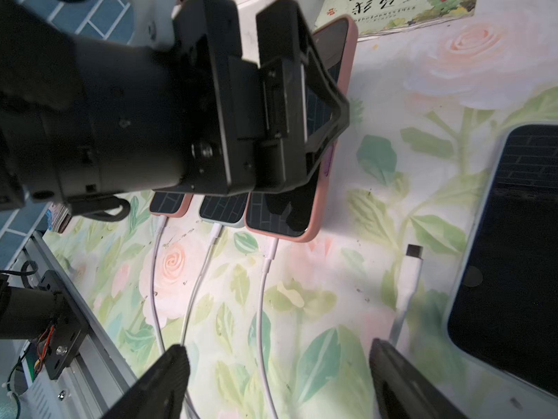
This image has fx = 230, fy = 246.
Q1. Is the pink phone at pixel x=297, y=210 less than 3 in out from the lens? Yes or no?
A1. no

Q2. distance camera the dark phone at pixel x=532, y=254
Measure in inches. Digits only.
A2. 5.5

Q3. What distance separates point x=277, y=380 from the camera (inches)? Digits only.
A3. 7.0

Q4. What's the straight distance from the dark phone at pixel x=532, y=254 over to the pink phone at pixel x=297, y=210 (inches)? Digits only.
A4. 5.4

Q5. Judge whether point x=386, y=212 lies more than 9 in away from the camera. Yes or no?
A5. no

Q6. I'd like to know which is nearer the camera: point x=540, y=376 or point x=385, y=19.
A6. point x=540, y=376

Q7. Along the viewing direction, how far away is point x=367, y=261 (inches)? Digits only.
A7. 7.2

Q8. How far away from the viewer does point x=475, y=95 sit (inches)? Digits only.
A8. 7.8

